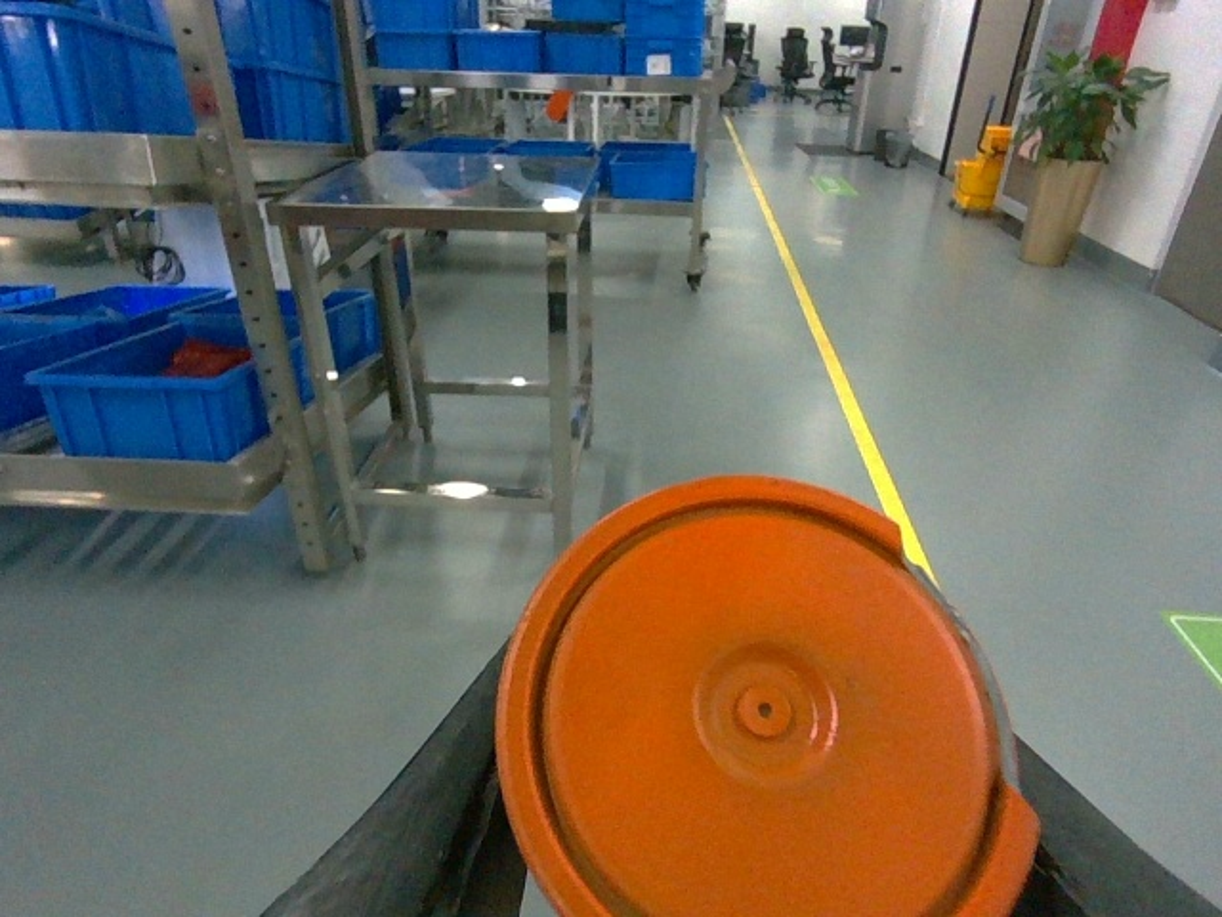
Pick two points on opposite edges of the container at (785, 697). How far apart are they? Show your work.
True span ≈ 4.6 cm
Edges: (499, 697), (999, 697)
Apparent span = 999 - 499 = 500 px
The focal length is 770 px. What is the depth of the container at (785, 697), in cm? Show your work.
Depth = focal length · true span / apparent span = 770 · 4.6 / 500 = 7.1 cm
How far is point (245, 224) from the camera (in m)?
1.278
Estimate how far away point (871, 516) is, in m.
0.070
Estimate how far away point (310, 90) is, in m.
1.672
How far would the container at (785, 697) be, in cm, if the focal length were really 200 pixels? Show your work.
Depth = focal length · true span / apparent span = 200 · 4.6 / 500 = 1.8 cm
